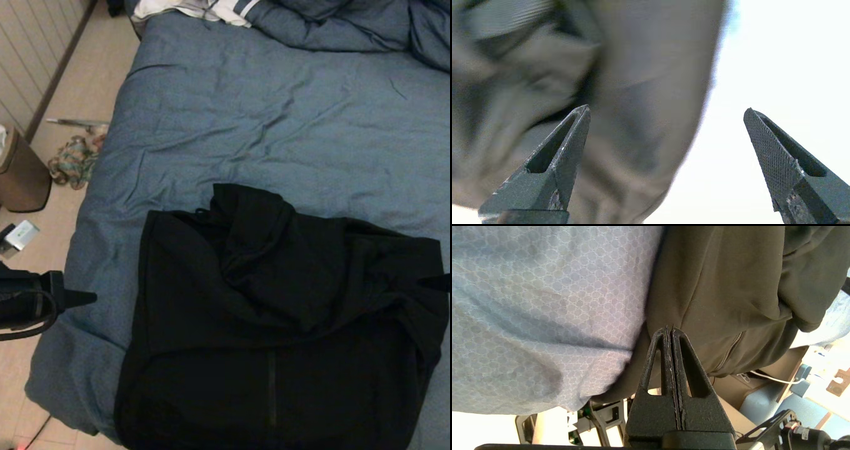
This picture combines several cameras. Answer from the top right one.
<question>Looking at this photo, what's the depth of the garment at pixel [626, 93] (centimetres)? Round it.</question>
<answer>17 cm</answer>
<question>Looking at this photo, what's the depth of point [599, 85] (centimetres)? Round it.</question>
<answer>18 cm</answer>
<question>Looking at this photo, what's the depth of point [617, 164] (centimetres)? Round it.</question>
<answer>20 cm</answer>
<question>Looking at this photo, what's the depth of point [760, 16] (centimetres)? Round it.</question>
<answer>14 cm</answer>
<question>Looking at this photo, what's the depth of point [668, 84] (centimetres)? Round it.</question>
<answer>17 cm</answer>
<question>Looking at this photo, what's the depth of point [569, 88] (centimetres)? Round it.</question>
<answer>18 cm</answer>
